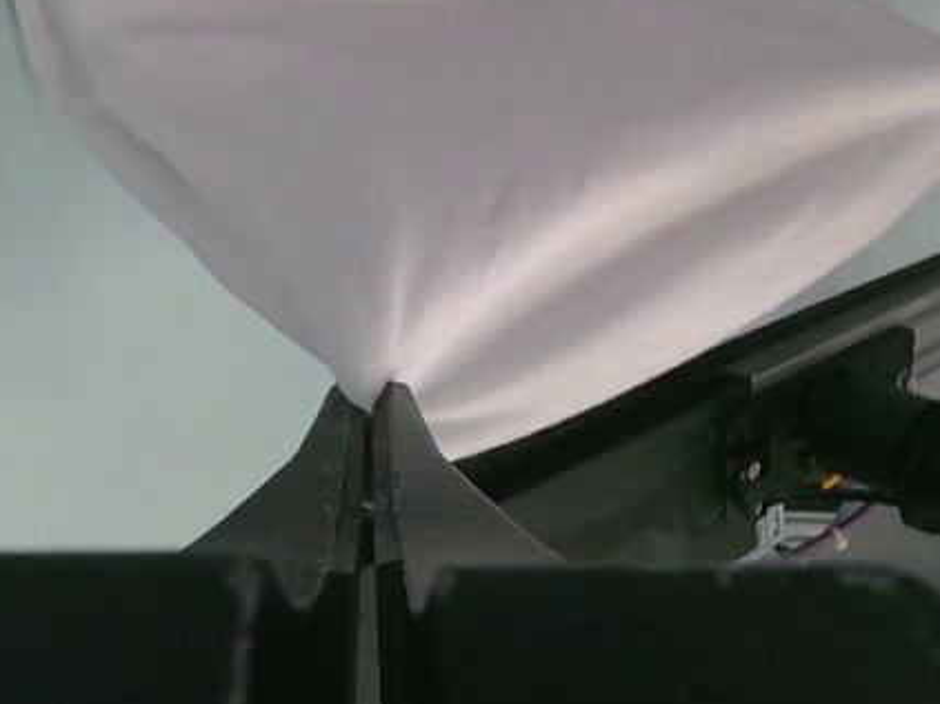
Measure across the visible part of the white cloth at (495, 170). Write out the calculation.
Physical size ≈ 21.5 cm
Edges: (57, 18), (809, 279)
Size in pixels = √((809 - 57)² + (279 - 18)²) = 796 px
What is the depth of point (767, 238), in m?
0.19
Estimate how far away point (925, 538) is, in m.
0.69
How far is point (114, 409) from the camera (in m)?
0.30
